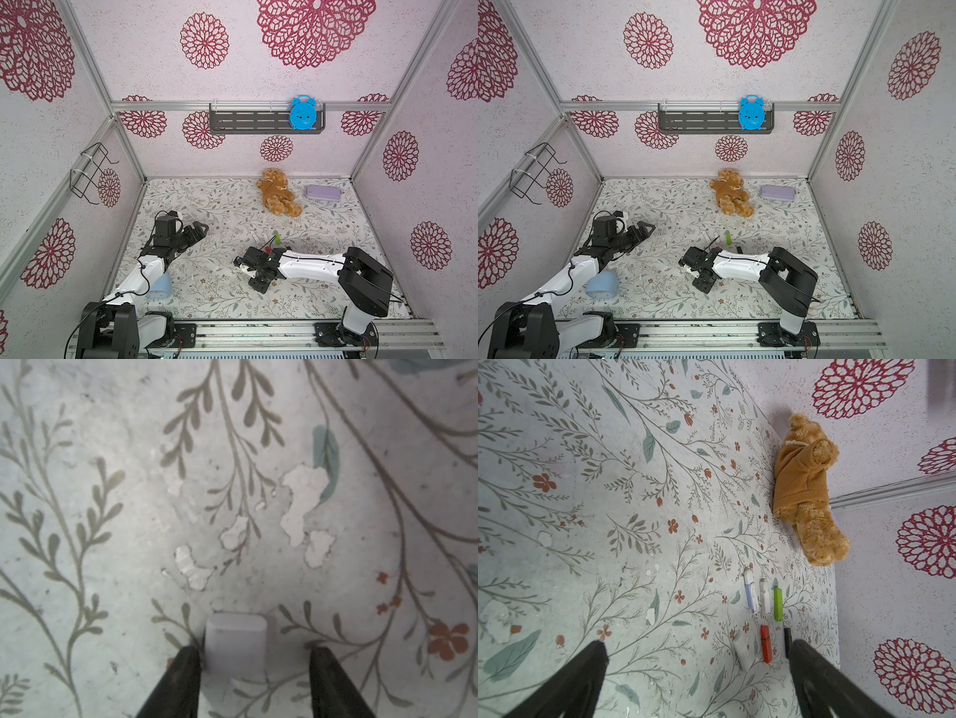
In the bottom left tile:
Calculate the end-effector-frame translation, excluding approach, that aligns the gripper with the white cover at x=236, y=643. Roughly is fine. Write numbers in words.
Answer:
left one centimetre; up one centimetre
